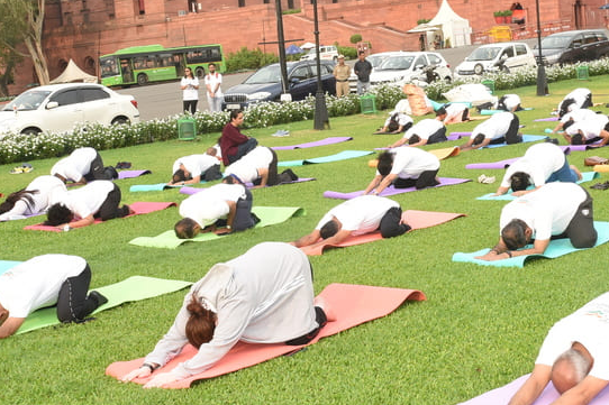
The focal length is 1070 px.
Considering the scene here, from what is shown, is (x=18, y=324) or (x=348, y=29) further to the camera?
(x=348, y=29)

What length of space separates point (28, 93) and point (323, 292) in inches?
644

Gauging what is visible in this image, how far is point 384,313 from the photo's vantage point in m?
7.50

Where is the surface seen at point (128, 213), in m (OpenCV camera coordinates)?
(-2.13, 0.13, 13.12)

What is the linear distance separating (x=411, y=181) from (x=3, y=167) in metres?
8.84

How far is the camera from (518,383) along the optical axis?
591cm

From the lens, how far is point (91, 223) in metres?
12.6

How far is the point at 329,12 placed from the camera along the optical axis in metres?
63.6

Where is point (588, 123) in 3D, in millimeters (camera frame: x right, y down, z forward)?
(4331, -1203, 16229)

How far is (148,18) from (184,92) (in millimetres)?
42749

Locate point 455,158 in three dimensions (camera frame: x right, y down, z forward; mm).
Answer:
(2313, -673, 16333)

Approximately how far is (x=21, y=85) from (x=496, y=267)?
207 ft

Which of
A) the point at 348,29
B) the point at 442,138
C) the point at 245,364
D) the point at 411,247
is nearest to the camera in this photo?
the point at 245,364

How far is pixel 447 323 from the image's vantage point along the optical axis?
284 inches

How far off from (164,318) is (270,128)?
16158 millimetres

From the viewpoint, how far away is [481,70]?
3420 centimetres

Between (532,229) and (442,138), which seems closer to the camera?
(532,229)

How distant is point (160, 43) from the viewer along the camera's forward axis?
6720 cm

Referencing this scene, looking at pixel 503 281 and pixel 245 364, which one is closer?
pixel 245 364

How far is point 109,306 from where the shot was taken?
27.3 feet

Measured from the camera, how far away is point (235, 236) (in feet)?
36.8

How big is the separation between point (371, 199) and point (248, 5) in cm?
6306

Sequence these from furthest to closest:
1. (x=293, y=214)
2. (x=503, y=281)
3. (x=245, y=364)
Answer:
(x=293, y=214), (x=503, y=281), (x=245, y=364)
